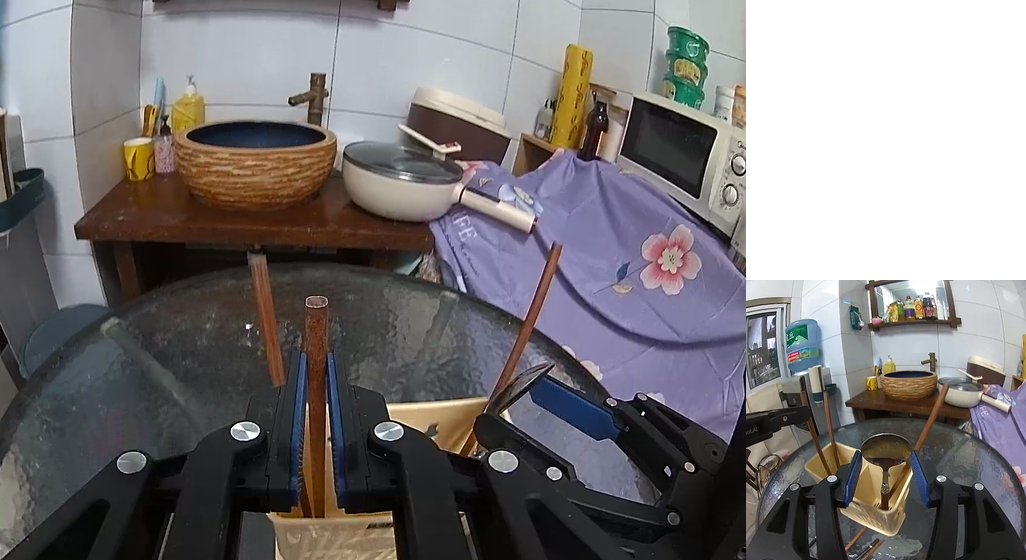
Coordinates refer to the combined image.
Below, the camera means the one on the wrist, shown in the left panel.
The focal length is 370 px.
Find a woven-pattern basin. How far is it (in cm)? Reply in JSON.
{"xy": [255, 163], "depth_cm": 69.2}
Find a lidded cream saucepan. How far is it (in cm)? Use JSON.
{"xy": [400, 181], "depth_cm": 71.9}
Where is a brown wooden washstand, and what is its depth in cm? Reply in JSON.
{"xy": [258, 224], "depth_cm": 73.8}
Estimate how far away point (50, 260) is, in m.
0.786
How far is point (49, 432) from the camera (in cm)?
28.6
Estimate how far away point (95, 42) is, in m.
0.627
